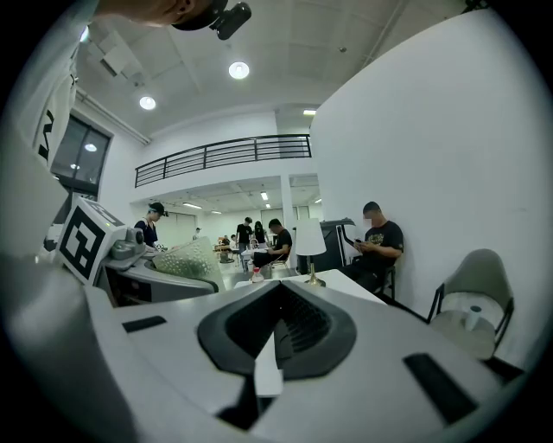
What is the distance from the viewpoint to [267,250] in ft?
7.342

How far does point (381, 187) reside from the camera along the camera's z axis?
1.234 meters

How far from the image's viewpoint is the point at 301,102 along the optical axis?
342.1 cm

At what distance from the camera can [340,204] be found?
225.0 cm

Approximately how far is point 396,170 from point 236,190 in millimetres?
4269

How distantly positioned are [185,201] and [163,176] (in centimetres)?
164.0

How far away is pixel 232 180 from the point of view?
3.217 meters

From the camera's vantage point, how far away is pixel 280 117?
4.506 m

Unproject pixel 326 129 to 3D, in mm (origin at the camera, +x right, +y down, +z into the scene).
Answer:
(961, -1861, 2321)

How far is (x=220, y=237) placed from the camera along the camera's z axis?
660.4 centimetres

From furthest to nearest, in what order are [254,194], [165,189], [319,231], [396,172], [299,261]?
[254,194]
[165,189]
[299,261]
[396,172]
[319,231]

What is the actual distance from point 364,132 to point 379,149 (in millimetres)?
368

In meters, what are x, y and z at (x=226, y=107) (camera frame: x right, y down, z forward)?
(-1.721, -3.617, 3.318)

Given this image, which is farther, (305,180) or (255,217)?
(255,217)

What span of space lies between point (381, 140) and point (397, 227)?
94.6cm

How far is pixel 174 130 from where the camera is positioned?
138.59 inches

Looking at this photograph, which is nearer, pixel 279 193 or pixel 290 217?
pixel 290 217

